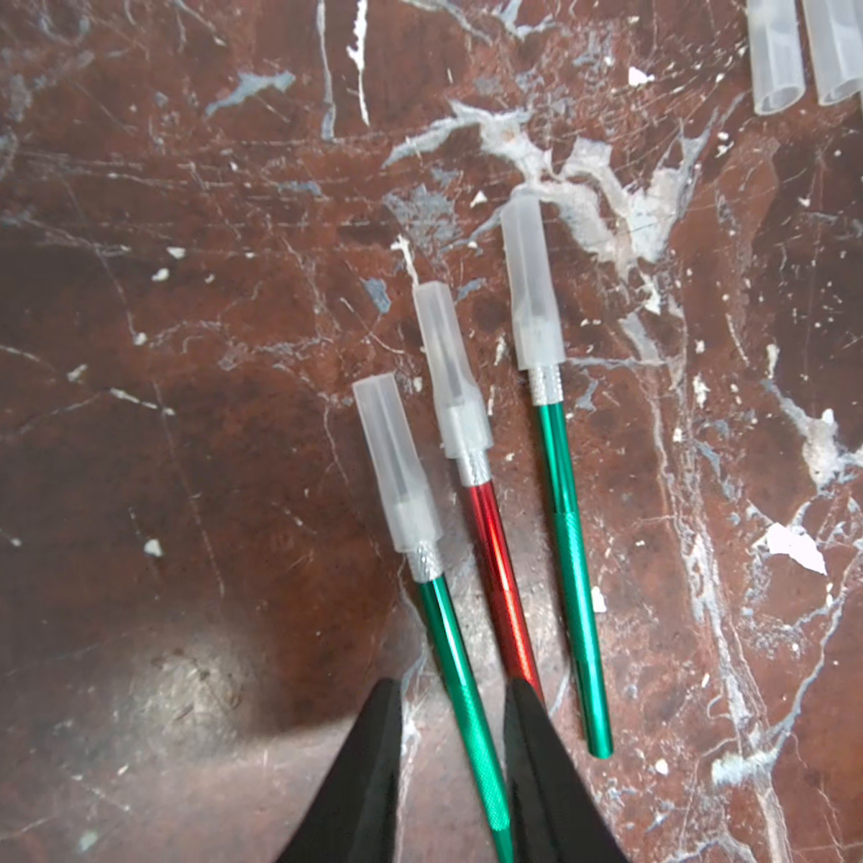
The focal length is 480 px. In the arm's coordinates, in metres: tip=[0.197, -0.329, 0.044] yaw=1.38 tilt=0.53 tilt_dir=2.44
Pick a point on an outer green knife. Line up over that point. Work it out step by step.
Outer green knife: at (441, 621)
Where the gripper would land: (416, 632)
Offset right in the image ≈ 0.005 m
Offset up in the image ≈ 0.005 m
Image right, in the arm's axes = (cos(yaw), sin(yaw)) = (cos(1.38), sin(1.38)) = (0.190, 0.982)
Image up, in the arm's axes = (-sin(yaw), cos(yaw)) = (-0.982, 0.190)
Move = offset right · image right + offset up · image up = 0.005 · (0.190, 0.982) + 0.005 · (-0.982, 0.190) = (-0.004, 0.006) m
New position = tip + move = (0.197, -0.329) + (-0.004, 0.006) = (0.193, -0.323) m
Distance to move = √((-0.004)² + 0.006²) = 0.007 m
Lined up before the move (within 0.02 m)? 0.007 < 0.02, so yes
